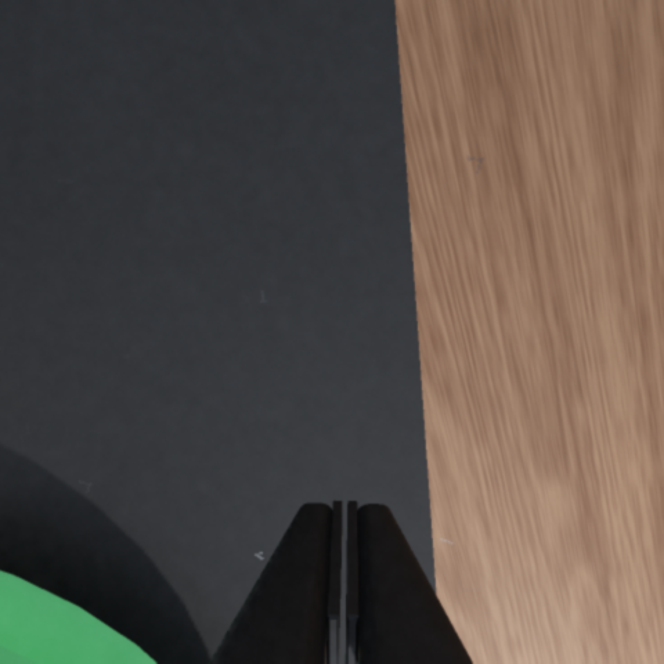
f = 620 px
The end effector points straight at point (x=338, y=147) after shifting 0.003 m to the left and 0.064 m up.
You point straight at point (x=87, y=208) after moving 0.075 m to the left and 0.047 m up.
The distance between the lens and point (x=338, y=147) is 0.170 m.
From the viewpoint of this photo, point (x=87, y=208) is 0.179 m away.
